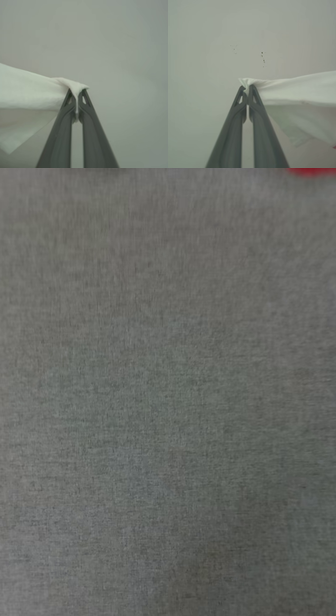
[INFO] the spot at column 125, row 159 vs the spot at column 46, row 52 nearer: The spot at column 46, row 52.
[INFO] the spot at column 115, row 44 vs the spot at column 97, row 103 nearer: The spot at column 115, row 44.
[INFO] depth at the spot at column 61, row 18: 31.3 centimeters.
